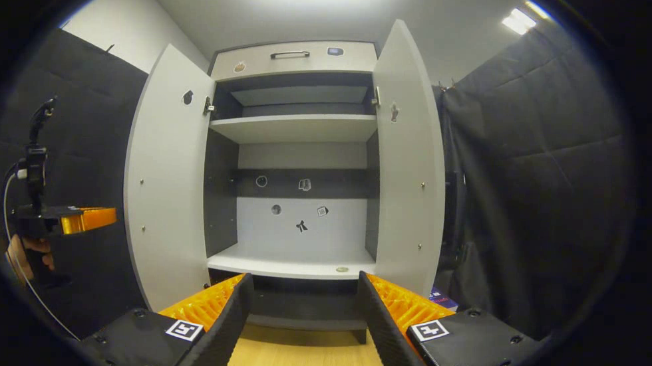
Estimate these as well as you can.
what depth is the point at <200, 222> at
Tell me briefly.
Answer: Roughly 46.8 cm.
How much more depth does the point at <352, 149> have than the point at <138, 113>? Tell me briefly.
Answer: It's 54.2 cm farther away.
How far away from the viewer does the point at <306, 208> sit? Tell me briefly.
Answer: 77.4 cm from the camera.
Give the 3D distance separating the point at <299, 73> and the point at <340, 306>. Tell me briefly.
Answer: They're about 77.3 cm apart.
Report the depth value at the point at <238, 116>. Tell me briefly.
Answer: I'd estimate 70.0 cm.
